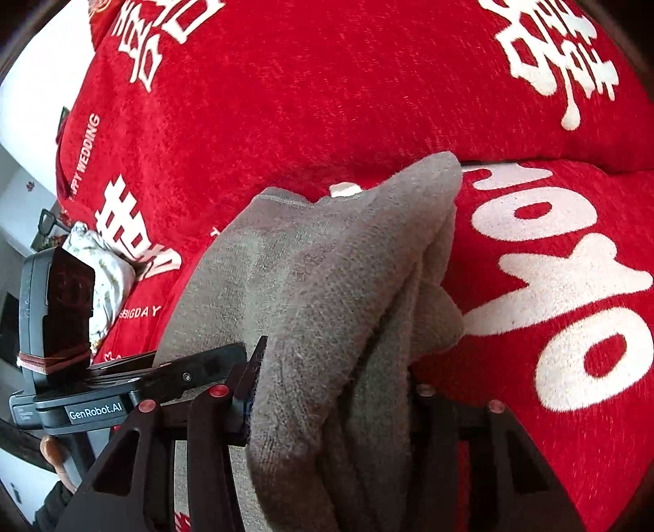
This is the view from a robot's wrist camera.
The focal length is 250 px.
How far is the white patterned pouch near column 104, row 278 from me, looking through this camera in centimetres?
51.3

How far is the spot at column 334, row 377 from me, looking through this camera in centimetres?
7.1

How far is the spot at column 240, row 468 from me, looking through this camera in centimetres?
9.4

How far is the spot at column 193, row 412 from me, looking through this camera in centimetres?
6.4

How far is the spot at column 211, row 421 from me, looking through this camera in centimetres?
6.2

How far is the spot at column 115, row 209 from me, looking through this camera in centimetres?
46.9

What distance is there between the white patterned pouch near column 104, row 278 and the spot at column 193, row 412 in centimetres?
72.5

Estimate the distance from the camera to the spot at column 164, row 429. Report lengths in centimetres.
6.1

